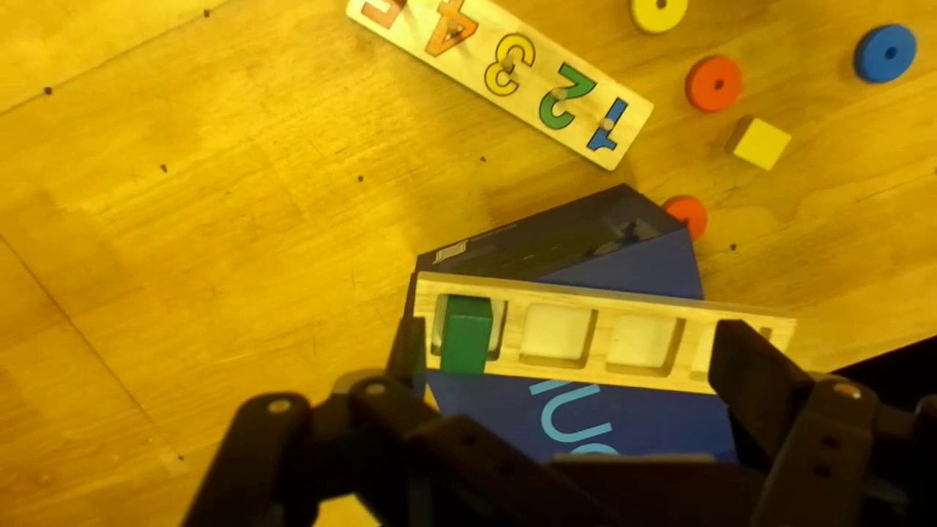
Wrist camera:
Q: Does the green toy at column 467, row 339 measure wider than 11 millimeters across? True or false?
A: True
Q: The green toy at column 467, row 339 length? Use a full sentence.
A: In the real world, the longest dimension of the green toy at column 467, row 339 is about 42 millimeters.
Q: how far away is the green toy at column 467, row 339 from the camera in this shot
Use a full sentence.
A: The distance between the lens and the green toy at column 467, row 339 is 282 millimeters.
